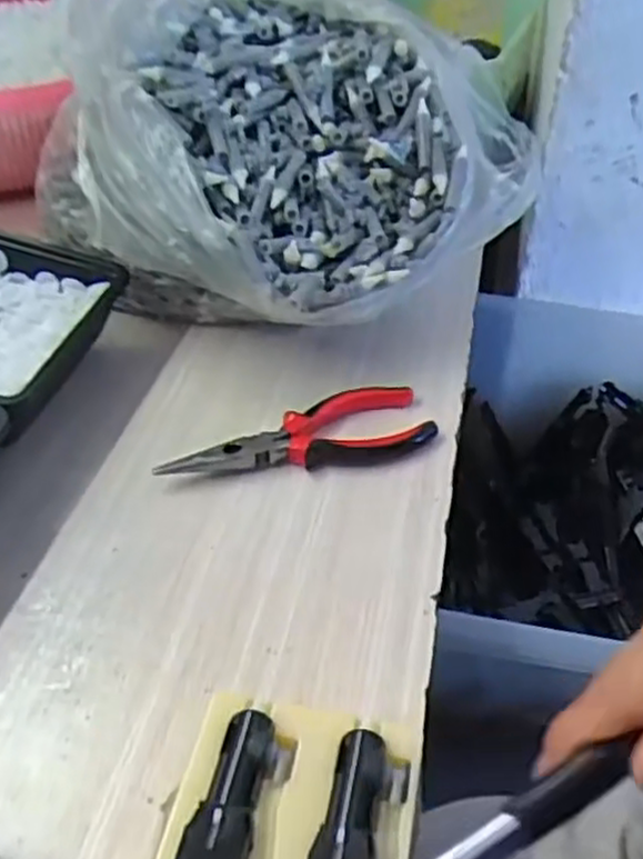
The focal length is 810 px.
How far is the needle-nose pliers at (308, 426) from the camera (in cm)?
47.2
